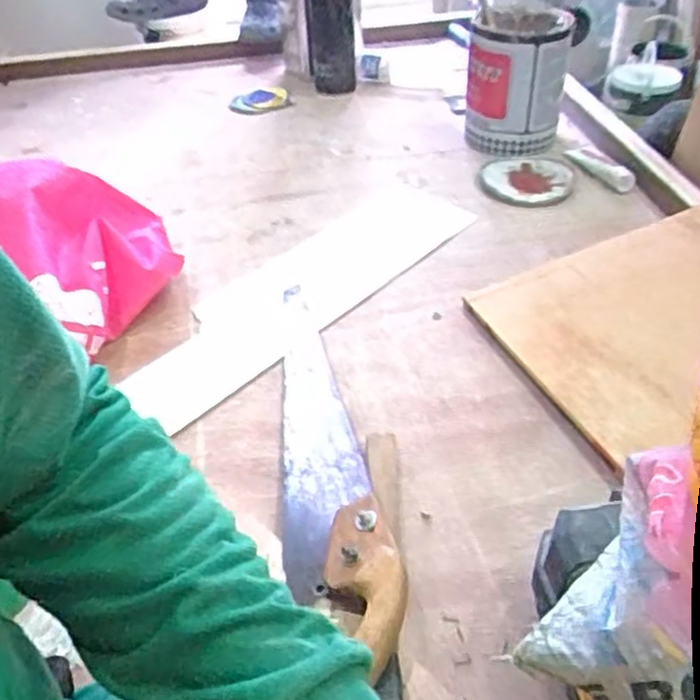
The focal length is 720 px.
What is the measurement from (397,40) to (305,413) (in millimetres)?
1351

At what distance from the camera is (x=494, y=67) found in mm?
1241

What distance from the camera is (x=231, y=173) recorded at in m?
1.254

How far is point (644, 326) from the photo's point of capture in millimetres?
855

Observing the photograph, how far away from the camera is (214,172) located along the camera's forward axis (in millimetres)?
1270

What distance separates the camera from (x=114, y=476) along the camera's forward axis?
0.328m

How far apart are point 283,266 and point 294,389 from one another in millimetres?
254

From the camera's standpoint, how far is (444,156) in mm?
1305

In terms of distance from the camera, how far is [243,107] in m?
1.474

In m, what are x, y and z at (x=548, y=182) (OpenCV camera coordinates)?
(0.335, -0.284, 1.210)

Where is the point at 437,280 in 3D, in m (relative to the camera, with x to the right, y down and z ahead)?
(0.121, -0.097, 0.991)

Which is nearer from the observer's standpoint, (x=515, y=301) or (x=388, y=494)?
(x=388, y=494)

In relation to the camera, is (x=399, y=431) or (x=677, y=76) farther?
(x=677, y=76)

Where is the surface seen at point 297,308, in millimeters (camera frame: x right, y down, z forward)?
(-69, -54, 933)

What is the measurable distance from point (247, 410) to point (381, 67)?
1.130 meters

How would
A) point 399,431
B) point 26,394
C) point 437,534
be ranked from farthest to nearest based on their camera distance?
point 399,431, point 437,534, point 26,394

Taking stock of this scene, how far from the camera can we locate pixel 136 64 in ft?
5.620

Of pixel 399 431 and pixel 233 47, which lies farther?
pixel 233 47

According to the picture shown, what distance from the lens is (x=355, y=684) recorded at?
282mm

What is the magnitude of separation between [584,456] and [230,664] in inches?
21.06

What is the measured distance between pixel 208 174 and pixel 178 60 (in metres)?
0.582

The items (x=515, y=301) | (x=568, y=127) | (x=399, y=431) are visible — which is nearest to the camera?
(x=399, y=431)

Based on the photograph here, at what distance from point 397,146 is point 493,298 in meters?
0.530
